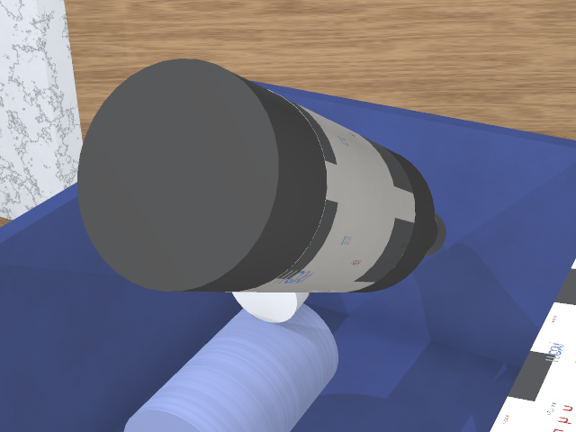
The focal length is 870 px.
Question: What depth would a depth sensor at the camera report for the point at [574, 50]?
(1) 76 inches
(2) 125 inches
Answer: 2

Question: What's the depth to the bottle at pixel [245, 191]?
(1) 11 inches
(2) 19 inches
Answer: 1

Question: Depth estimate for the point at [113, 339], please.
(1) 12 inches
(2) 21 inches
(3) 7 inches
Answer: 2

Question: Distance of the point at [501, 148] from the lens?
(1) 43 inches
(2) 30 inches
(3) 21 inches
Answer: 3

